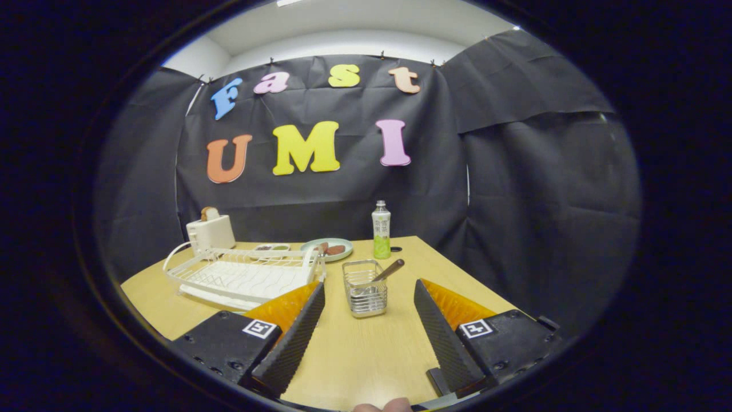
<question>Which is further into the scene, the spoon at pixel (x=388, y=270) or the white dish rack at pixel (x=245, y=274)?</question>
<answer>The white dish rack</answer>
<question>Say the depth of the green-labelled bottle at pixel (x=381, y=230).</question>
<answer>57.6 cm</answer>
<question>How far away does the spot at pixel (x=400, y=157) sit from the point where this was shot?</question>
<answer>91.4 cm</answer>
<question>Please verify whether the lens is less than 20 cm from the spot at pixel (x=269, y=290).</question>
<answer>No</answer>
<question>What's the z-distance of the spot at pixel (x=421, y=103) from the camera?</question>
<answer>86.2 cm</answer>
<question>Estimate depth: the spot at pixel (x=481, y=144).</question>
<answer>77.0 cm</answer>
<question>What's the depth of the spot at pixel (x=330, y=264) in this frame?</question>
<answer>54.5 cm</answer>
